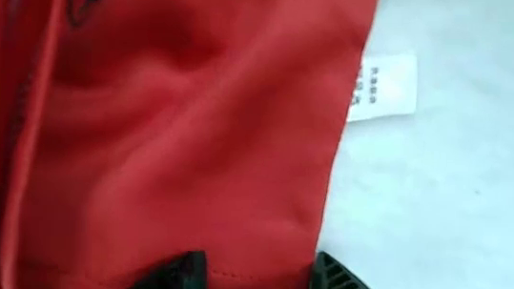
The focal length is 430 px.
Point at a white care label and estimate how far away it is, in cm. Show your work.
Pixel: (382, 89)
Edge pixels: (355, 88), (417, 88)
Size in the image = 417 − 355 = 62 px
Real size ≈ 1.4 cm
Depth = focal length × real size / size in the image = 430 × 1.4 / 62 = 9.7 cm
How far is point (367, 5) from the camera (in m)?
0.094
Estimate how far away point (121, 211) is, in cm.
11.3
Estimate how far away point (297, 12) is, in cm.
9.4
